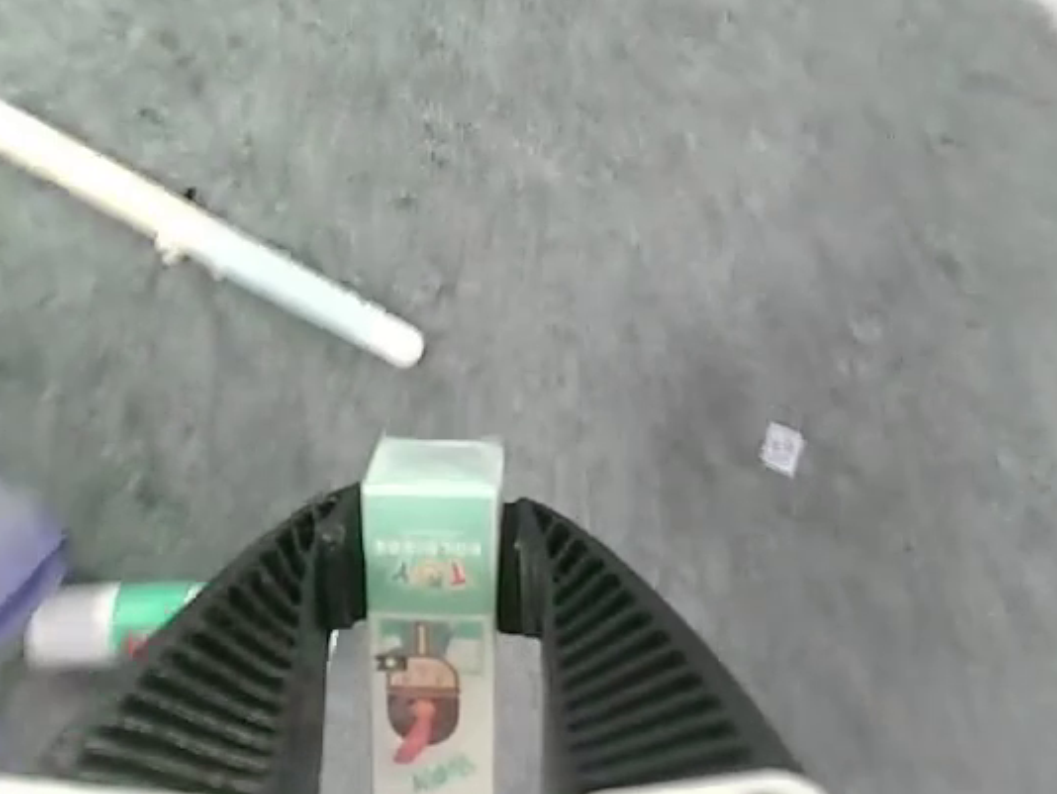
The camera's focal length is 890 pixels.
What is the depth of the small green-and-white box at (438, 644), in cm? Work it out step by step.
True span ≈ 1.8 cm
Edge pixels: (368, 643), (493, 646)
Span in pixels = sqrt((493 - 368)^2 + (646 - 643)^2) = 125 px
Depth = focal length * true span / span in pixels = 890 * 1.8 / 125 = 12.8 cm
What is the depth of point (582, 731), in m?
0.090
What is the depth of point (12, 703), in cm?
25.2
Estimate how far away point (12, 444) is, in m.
0.254
